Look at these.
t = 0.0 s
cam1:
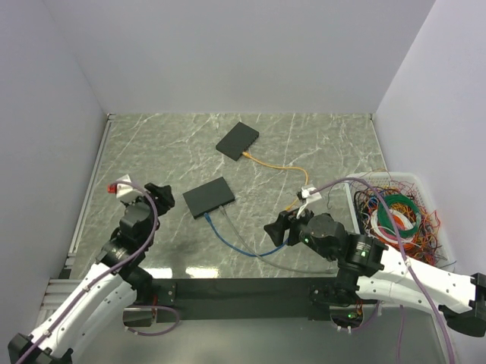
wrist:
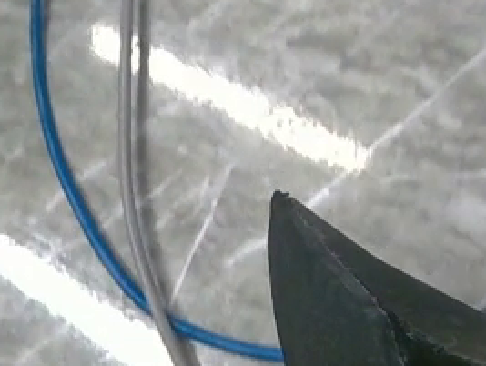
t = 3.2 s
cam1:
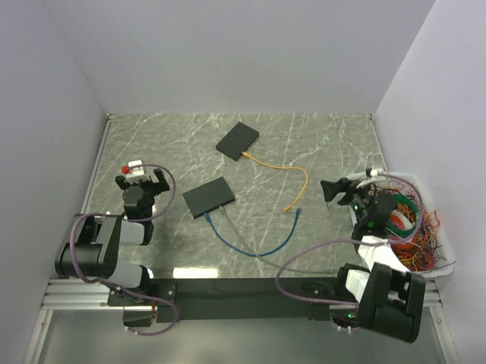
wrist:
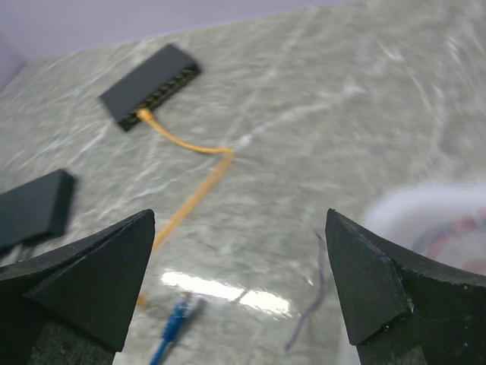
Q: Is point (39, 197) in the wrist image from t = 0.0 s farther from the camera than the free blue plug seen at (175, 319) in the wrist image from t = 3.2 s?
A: yep
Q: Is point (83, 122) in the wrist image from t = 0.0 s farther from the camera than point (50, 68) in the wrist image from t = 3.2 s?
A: nope
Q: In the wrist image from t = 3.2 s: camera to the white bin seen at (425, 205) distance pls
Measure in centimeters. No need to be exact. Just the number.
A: 15
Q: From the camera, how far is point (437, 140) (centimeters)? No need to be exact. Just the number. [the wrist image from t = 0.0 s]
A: 32
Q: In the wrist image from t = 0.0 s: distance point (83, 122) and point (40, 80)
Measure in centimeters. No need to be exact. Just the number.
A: 3
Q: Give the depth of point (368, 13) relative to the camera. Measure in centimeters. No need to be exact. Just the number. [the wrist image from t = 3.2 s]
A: 42
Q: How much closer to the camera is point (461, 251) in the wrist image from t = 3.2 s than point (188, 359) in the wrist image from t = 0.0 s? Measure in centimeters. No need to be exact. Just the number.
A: 18
